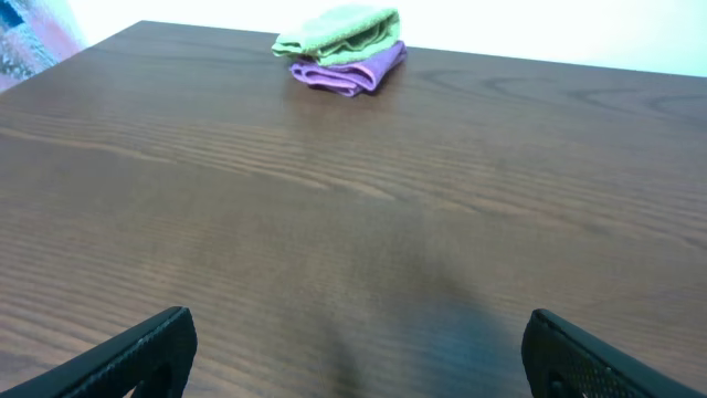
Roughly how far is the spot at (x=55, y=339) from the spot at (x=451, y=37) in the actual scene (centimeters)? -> approximately 59.8 centimeters
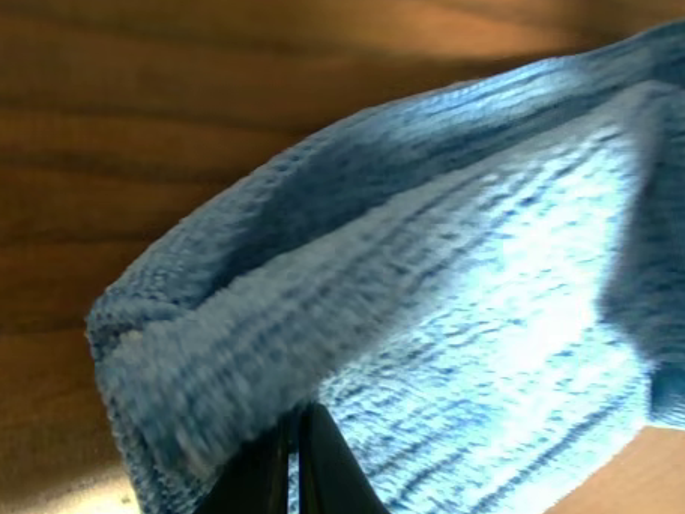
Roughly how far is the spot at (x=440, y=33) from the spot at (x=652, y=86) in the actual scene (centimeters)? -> approximately 7.2 centimeters
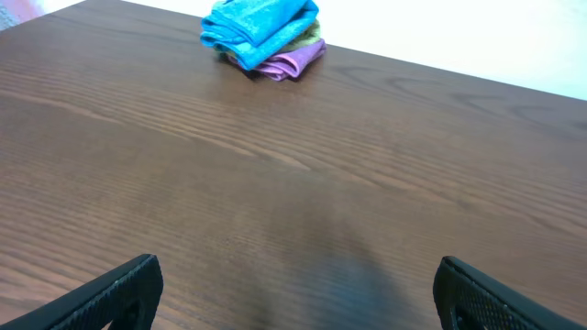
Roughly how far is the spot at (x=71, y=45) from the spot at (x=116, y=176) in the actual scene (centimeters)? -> approximately 31.1 centimeters
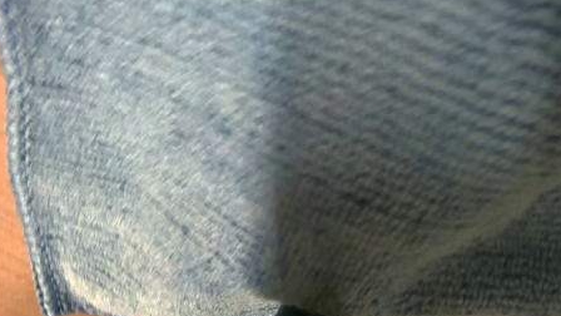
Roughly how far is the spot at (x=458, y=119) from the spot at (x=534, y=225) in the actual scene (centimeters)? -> approximately 3.4 centimeters
